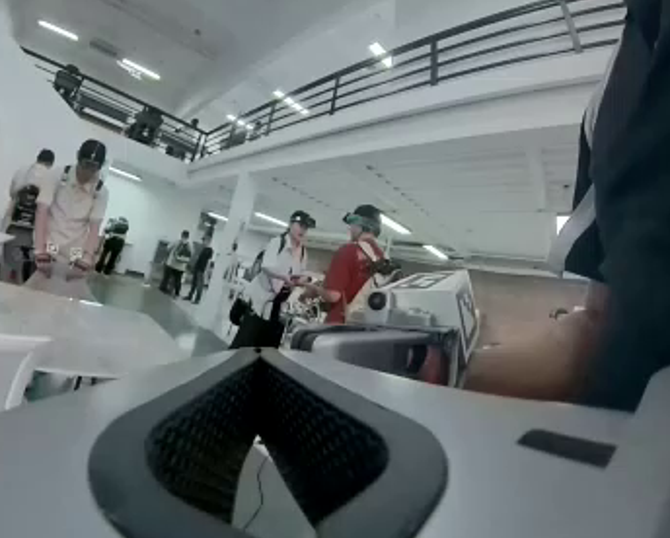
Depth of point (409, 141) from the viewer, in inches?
About 100.1 in from the camera.
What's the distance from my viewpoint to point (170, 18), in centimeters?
Estimated at 406.5 cm.
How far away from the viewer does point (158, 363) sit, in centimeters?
The camera is 84.8 cm from point (158, 363).
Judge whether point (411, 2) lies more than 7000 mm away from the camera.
no
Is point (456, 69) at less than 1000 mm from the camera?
no
